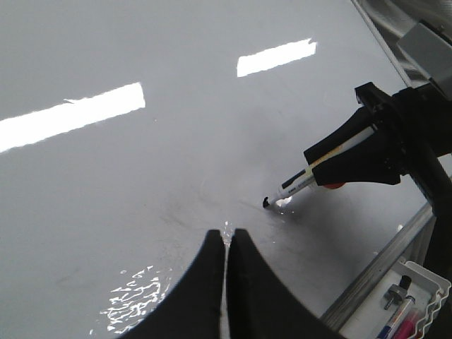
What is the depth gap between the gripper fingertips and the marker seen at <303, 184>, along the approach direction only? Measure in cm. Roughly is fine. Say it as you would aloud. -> Twenty-two centimetres
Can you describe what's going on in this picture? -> A black-gloved hand or dark gripper holds a pale, pen-like object with a dark tip against a large whiteboard covered in faint smudges. A white tray holding a few items sits at the lower right, below the board's metal edge. Dark gripper fingers poke in at the bottom of the view.
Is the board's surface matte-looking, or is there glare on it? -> There is strong glare on the board, with overhead light reflecting off it.
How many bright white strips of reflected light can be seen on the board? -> There are two bright strips of reflected light on the board.
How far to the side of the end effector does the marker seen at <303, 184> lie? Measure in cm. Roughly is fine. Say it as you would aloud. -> Eight centimetres right
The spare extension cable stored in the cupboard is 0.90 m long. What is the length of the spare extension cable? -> 0.90 m
